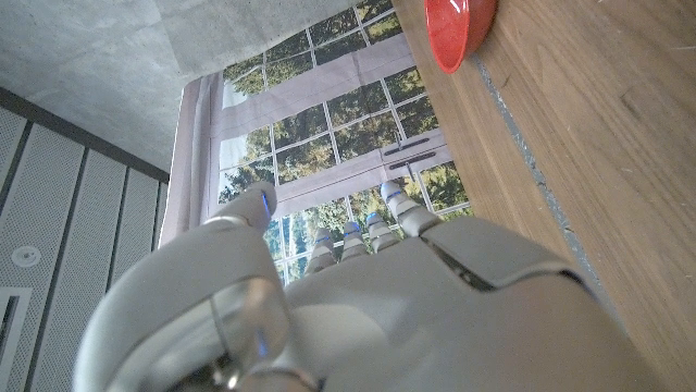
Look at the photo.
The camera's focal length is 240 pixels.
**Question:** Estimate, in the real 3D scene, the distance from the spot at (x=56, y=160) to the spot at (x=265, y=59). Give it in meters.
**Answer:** Approximately 1.026 m.

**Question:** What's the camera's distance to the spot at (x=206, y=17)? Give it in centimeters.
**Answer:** Approximately 88.1 cm.

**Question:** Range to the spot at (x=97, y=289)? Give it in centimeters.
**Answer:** Approximately 105.6 cm.

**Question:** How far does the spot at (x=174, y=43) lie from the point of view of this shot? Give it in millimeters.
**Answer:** Approximately 931 mm.

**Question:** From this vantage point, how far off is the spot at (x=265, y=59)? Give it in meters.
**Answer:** Approximately 0.966 m.

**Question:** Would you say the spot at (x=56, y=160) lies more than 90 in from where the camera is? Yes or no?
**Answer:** No.

